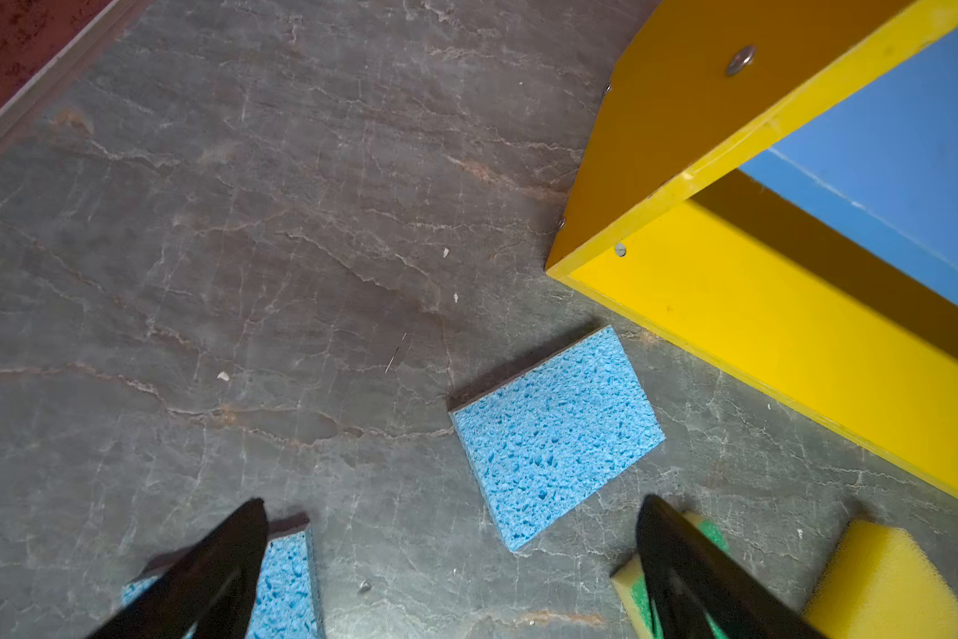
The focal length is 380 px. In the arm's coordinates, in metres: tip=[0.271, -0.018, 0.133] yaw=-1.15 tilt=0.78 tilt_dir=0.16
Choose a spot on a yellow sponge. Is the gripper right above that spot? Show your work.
Yellow sponge: at (884, 595)
Going straight down, the gripper lands at: (398, 463)
Gap right in the image ≈ 0.303 m
Gap up in the image ≈ -0.080 m
Image right, in the arm's axes = (cos(yaw), sin(yaw)) = (cos(-1.15), sin(-1.15)) = (0.408, -0.913)
Image up, in the arm's axes = (-sin(yaw), cos(yaw)) = (0.913, 0.408)
Move = gap right × image right + gap up × image up = 0.303 × (0.408, -0.913) + (-0.080) × (0.913, 0.408) = (0.051, -0.309) m
New position = tip + move = (0.271, -0.018) + (0.051, -0.309) = (0.322, -0.327) m
Distance to move = √(0.051² + (-0.309)²) = 0.313 m
Lined up (within 0.02 m)? 0.313 ≥ 0.02, so no
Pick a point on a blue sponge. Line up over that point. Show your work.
Blue sponge: at (565, 426)
Going straight down, the gripper lands at: (398, 463)
Gap right in the image ≈ 0.096 m
Gap up in the image ≈ 0.017 m
Image right, in the arm's axes = (cos(yaw), sin(yaw)) = (cos(-1.15), sin(-1.15)) = (0.408, -0.913)
Image up, in the arm's axes = (-sin(yaw), cos(yaw)) = (0.913, 0.408)
Move = gap right × image right + gap up × image up = 0.096 × (0.408, -0.913) + 0.017 × (0.913, 0.408) = (0.055, -0.081) m
New position = tip + move = (0.271, -0.018) + (0.055, -0.081) = (0.326, -0.099) m
Distance to move = √(0.055² + (-0.081)²) = 0.098 m
Lined up before moving (within 0.02 m)? 0.098 ≥ 0.02, so no
